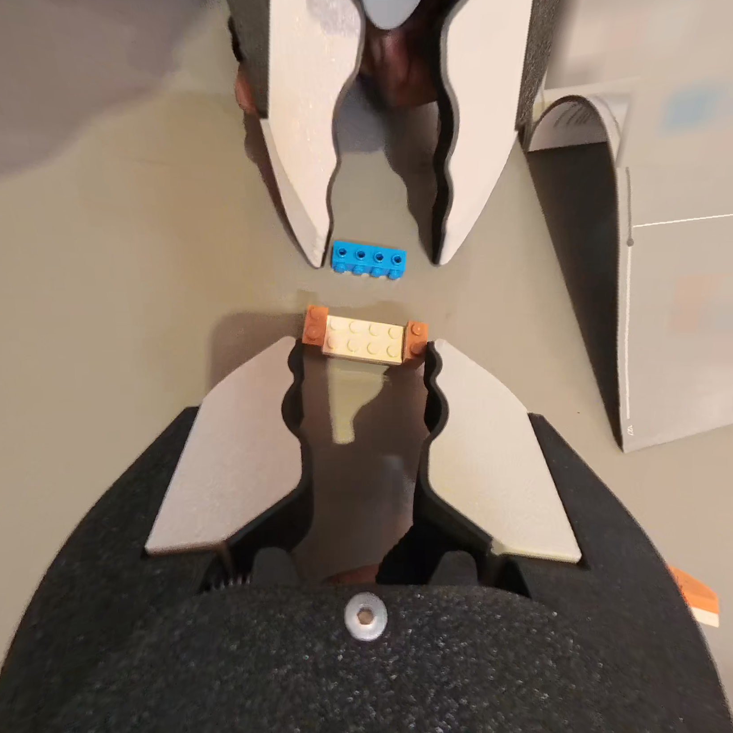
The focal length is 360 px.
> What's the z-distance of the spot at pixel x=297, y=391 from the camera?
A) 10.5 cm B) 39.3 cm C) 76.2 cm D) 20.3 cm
A
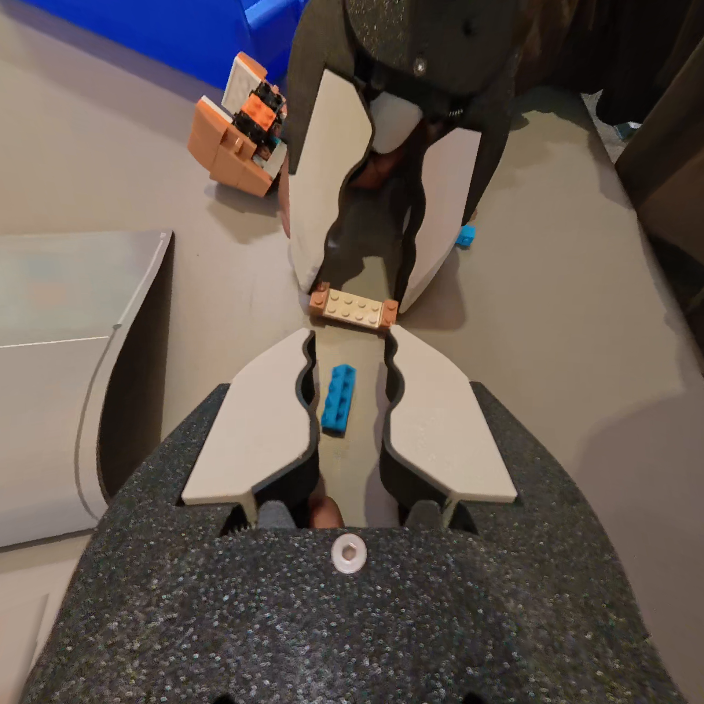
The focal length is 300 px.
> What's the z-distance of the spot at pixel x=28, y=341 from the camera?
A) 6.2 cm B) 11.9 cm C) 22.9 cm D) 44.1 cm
B
